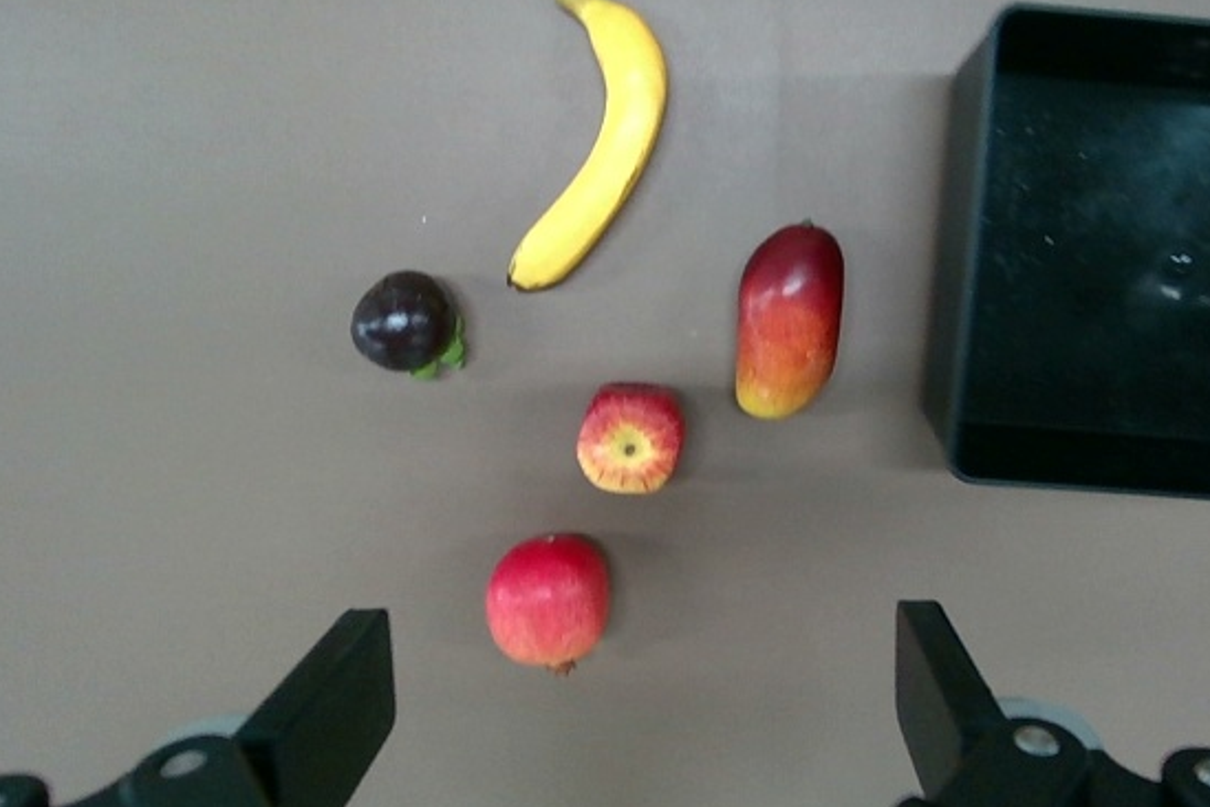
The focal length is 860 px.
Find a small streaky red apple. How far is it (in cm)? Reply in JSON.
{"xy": [635, 428], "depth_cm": 50.2}
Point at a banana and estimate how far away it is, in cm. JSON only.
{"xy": [576, 219], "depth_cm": 51.2}
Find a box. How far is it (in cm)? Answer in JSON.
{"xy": [1169, 281], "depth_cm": 54.3}
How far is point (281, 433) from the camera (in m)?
0.569
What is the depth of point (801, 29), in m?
0.530
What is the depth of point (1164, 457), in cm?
50.7
